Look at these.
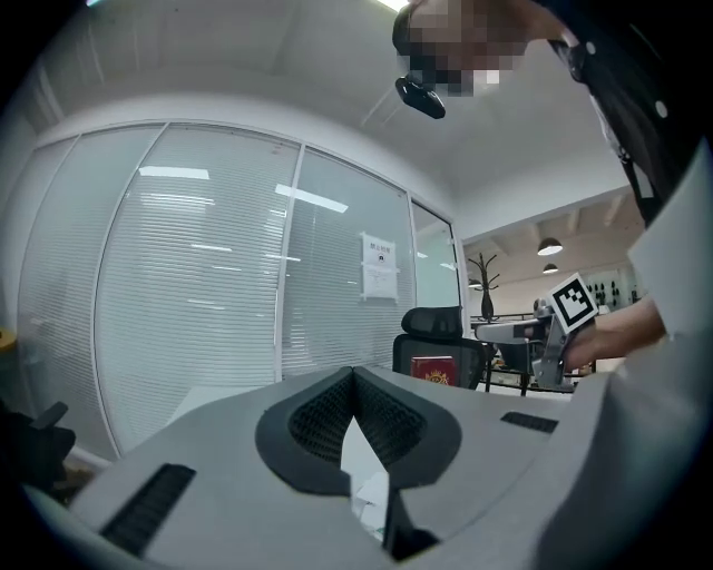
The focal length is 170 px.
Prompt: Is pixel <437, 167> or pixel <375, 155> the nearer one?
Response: pixel <375, 155>

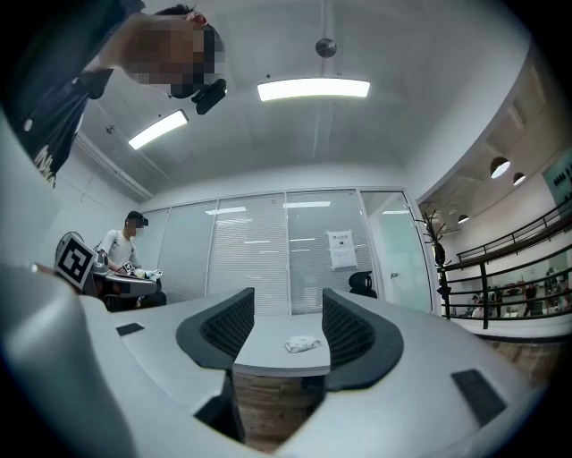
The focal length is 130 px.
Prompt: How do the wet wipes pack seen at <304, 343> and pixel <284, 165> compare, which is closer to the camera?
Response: the wet wipes pack seen at <304, 343>

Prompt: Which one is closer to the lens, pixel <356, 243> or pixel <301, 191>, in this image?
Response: pixel <356, 243>

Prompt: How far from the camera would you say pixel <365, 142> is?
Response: approximately 2270 mm

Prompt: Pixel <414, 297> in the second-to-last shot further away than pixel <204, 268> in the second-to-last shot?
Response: yes

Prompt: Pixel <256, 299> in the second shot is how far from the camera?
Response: approximately 1476 mm

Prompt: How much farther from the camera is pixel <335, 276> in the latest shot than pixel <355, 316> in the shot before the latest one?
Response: 422 mm

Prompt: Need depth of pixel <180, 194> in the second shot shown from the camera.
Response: approximately 2212 mm

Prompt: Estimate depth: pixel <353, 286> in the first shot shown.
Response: approximately 1091 mm

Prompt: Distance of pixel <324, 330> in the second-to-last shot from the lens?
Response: approximately 954 mm

